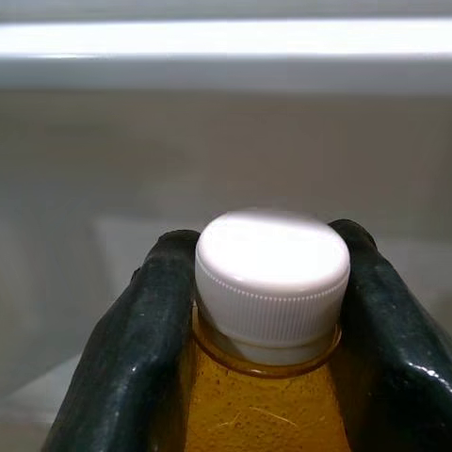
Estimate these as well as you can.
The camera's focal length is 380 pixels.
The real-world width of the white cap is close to 25 mm.
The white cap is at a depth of 62 mm.
